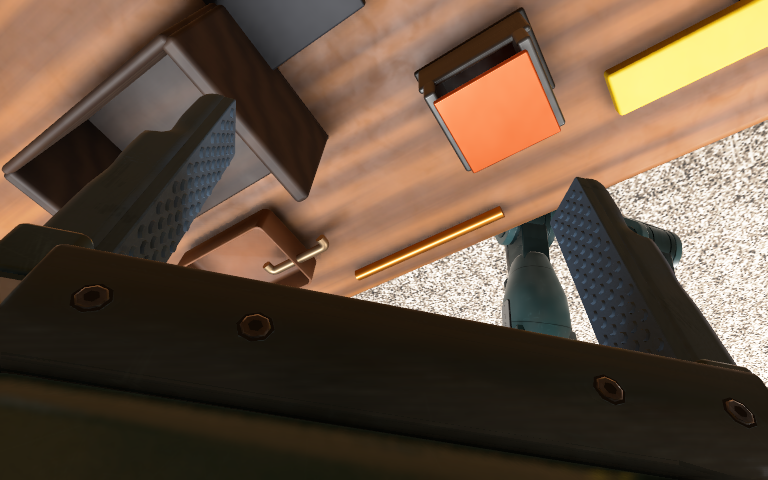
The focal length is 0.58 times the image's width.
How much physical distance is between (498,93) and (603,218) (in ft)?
0.928

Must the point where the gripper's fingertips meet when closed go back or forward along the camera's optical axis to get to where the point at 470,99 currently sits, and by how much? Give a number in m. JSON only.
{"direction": "forward", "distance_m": 0.240}

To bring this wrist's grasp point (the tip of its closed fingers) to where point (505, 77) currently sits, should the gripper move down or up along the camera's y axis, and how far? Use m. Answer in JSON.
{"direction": "up", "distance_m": 0.110}

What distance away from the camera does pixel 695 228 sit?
4.924ft

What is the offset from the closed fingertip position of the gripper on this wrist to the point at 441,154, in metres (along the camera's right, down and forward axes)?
(0.061, -0.076, 0.383)

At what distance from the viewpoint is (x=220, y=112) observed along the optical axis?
130mm

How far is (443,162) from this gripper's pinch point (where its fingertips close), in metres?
0.400

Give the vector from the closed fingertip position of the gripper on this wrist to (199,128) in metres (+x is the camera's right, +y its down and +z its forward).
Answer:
(-0.056, -0.005, -0.030)

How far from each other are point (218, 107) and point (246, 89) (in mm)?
300

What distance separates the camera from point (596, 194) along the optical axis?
14.1 cm

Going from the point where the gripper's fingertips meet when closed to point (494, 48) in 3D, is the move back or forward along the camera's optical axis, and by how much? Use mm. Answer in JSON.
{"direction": "forward", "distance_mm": 250}

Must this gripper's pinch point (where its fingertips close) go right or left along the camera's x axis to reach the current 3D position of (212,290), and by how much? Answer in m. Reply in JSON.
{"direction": "left", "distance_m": 0.031}

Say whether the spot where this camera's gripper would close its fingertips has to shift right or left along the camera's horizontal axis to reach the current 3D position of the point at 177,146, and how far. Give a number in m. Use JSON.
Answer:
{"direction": "left", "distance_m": 0.057}

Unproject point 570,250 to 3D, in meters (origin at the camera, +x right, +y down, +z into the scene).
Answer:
(0.059, 0.003, 0.143)

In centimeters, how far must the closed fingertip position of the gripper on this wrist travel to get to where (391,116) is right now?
37.4

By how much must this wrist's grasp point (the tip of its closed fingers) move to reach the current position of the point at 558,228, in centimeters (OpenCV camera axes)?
(5.2, 2.1, 0.2)

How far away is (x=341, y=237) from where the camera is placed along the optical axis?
61.8 centimetres

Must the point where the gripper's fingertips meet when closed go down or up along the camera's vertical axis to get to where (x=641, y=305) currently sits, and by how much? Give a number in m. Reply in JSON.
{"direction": "down", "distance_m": 0.040}

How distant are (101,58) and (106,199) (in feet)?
1.640

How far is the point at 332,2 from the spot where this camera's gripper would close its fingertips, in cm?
34.4
